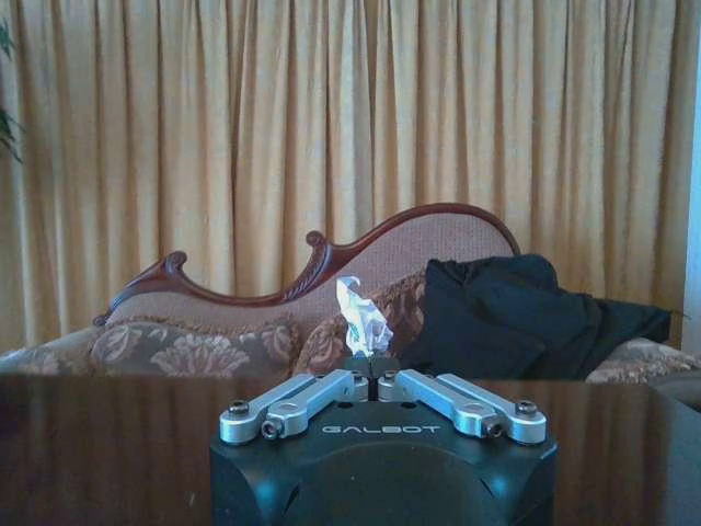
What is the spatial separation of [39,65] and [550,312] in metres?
2.627

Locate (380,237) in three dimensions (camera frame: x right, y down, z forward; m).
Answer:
(0.138, -0.110, 1.674)

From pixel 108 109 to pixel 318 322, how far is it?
5.351 ft

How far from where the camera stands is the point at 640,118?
213.6cm

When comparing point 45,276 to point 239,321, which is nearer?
point 239,321

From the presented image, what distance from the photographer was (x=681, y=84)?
209.0cm

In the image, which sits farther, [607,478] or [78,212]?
[78,212]

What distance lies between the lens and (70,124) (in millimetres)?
2206

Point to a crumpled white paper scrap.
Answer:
[362, 316]

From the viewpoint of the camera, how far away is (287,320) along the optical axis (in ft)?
5.085

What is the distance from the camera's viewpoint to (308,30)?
213.6 cm

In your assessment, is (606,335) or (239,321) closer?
(606,335)

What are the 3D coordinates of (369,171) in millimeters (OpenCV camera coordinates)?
(124, -480, 2188)

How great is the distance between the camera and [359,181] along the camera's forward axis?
2.154 meters

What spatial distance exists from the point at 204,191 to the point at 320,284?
37.62 inches

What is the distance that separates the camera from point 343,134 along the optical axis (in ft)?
7.022

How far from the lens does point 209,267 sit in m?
2.250

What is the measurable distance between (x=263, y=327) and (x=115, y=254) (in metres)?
1.221
